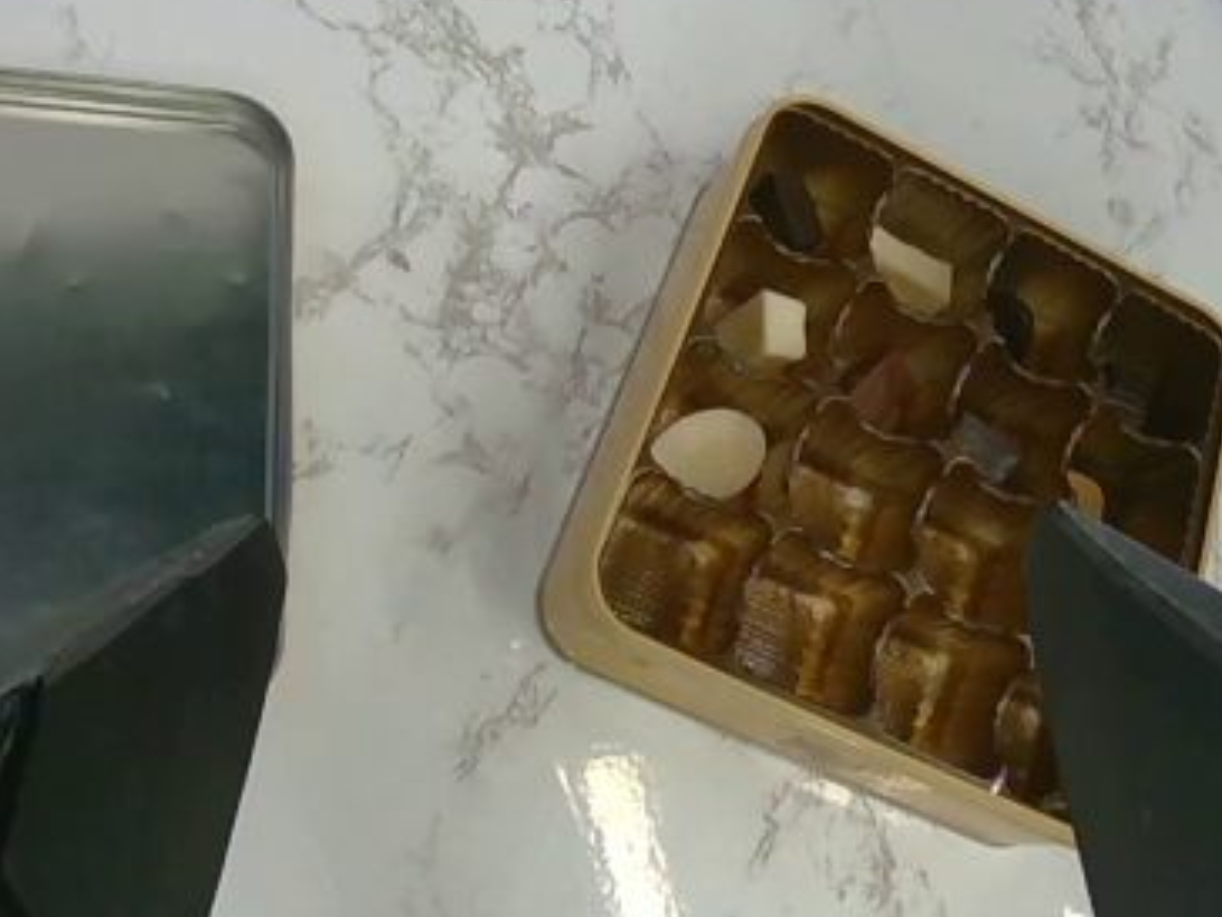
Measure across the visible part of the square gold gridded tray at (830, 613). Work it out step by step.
Real span: about 18.8 cm
Opposite edges: (783, 755), (1027, 209)
Span in pixels = sqrt((1027 - 783)^2 + (755 - 209)^2) = 598 px
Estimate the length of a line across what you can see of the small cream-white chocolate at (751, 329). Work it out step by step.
Real span: about 2.6 cm
Opposite edges: (716, 329), (804, 329)
Span in pixels = 804 - 716 = 88 px
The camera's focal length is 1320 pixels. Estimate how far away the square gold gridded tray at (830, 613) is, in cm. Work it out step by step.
Depth = focal length * real span / span in pixels = 1320 * 18.8 / 598 = 41.5 cm
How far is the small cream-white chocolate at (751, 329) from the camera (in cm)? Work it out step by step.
Depth = focal length * real span / span in pixels = 1320 * 2.6 / 88 = 39.0 cm
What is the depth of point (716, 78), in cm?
46.8
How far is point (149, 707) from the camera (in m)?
0.113
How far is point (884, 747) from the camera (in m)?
0.353
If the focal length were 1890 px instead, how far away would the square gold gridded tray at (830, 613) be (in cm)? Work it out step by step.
Depth = focal length * real span / span in pixels = 1890 * 18.8 / 598 = 59.4 cm
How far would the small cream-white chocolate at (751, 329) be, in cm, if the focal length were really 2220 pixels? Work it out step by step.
Depth = focal length * real span / span in pixels = 2220 * 2.6 / 88 = 65.6 cm
